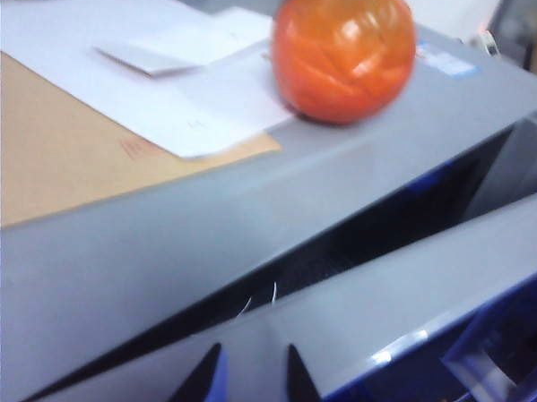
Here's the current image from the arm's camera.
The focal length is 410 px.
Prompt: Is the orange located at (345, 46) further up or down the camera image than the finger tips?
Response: up

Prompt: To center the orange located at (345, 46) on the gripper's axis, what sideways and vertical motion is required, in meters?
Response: right 0.031 meters and up 0.047 meters

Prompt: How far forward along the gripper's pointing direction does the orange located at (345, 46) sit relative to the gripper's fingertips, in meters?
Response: 0.125 meters

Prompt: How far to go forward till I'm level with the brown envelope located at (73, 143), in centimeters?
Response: 9.5 centimeters

